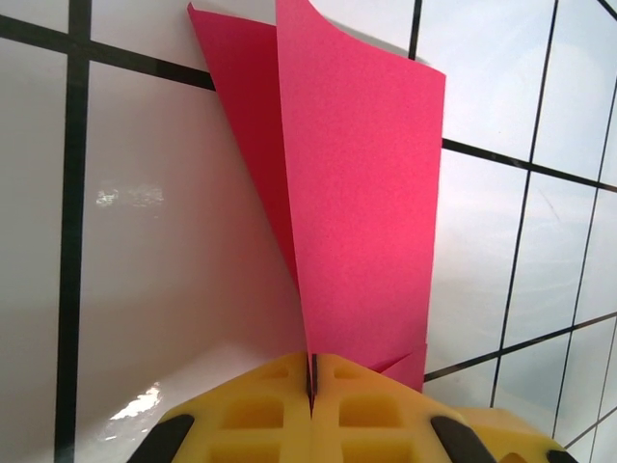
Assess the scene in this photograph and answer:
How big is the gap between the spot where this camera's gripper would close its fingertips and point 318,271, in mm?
29

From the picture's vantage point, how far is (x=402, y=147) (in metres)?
0.128

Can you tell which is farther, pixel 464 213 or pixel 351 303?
pixel 464 213

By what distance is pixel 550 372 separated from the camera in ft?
0.827

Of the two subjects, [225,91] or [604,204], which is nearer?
[225,91]

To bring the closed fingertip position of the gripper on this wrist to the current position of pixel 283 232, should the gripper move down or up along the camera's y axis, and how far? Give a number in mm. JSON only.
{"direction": "up", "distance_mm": 34}

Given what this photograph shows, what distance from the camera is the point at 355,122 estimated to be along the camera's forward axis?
0.372 feet

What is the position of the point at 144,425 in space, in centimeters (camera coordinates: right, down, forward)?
(-4.1, 4.9, 9.6)

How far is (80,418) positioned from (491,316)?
180 millimetres

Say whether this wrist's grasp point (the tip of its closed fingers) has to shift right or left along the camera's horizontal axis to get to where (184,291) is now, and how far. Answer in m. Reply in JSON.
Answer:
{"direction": "left", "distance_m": 0.033}

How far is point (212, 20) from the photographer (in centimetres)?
8.9

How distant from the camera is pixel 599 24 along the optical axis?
21.7 centimetres

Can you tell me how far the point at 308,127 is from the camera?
0.339 ft

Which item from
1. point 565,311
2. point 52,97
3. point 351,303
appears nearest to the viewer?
point 52,97

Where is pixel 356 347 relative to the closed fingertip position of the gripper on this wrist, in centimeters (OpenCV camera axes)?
(1.5, 0.4, 3.4)

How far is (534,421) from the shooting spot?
9.75 inches

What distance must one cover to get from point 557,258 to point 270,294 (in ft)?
0.664

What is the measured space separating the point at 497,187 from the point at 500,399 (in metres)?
0.123

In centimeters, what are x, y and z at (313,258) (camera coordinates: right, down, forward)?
(0.2, 0.7, 11.0)

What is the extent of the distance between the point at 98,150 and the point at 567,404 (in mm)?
343

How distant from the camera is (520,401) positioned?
230 millimetres

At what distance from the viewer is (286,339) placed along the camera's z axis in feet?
0.391

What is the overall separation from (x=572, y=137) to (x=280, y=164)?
20.2 cm

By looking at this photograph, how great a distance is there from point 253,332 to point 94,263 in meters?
0.047

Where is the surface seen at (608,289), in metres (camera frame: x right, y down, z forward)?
(0.240, 0.044, 0.299)

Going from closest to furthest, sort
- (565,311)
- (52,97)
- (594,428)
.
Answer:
(52,97) < (565,311) < (594,428)

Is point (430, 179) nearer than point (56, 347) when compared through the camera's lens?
No
